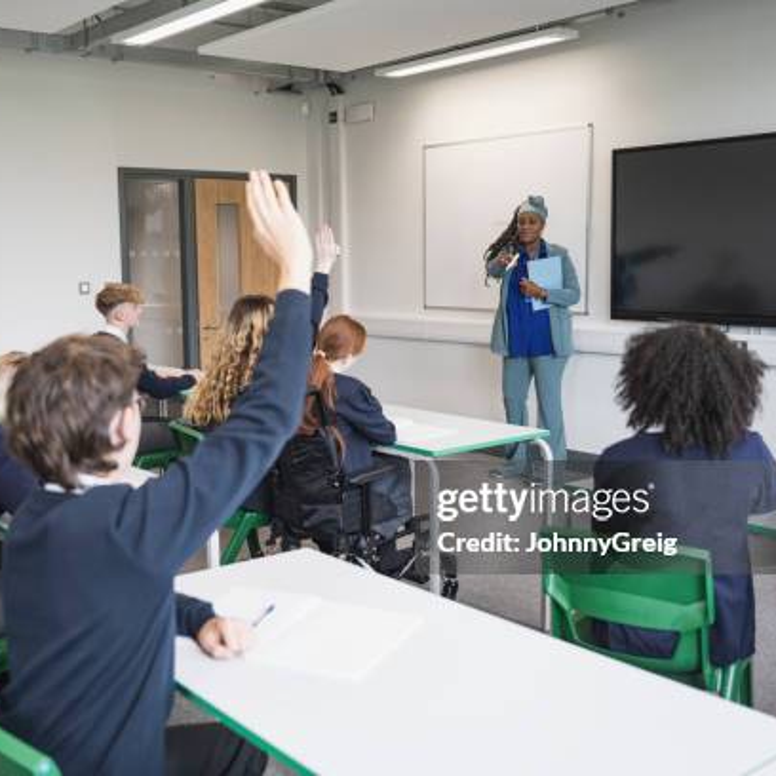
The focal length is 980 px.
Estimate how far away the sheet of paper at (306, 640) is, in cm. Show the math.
Endpoints: (215, 602), (408, 639)
Physical size ≈ 36.9 cm
Apparent size = √((408 − 215)² + (639 − 602)²) = 197 px
Depth = focal length × physical size / apparent size = 980 × 36.9 / 197 = 183.6 cm
